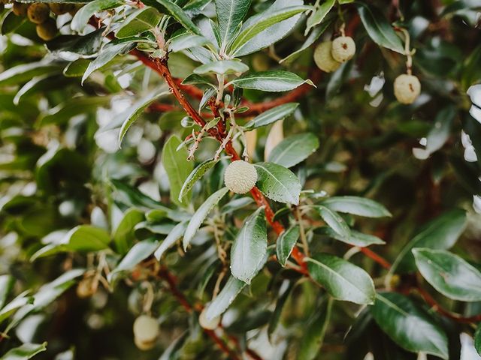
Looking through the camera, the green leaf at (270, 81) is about 42.1 cm away.
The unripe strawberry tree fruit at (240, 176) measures 1.8 cm across.
